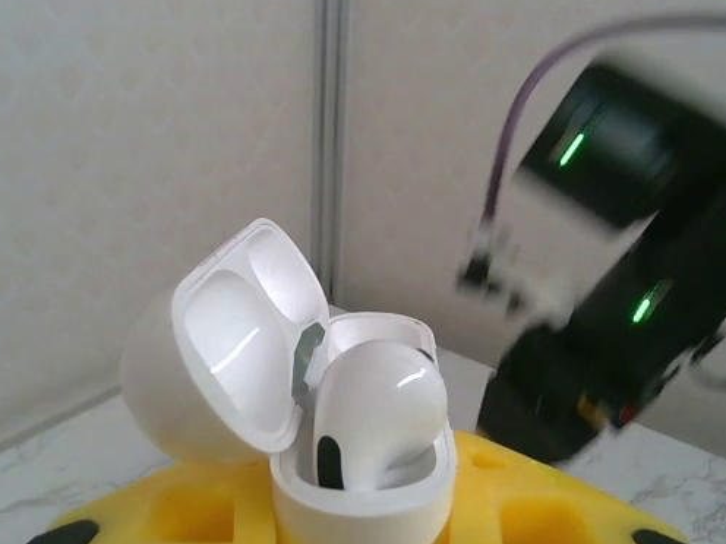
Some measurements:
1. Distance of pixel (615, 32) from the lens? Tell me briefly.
Approximately 61.3 centimeters.
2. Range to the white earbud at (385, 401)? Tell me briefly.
About 6.4 centimeters from the camera.
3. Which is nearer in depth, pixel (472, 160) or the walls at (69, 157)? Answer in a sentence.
The walls at (69, 157) are nearer the lens.
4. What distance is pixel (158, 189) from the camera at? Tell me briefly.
Approximately 65.5 centimeters.
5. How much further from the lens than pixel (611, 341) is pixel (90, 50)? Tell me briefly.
Roughly 26.3 centimeters.
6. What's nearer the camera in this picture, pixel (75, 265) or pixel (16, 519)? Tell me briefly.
Going with pixel (16, 519).
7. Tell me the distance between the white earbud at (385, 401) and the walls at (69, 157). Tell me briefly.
Best guess: 58.8 centimeters.
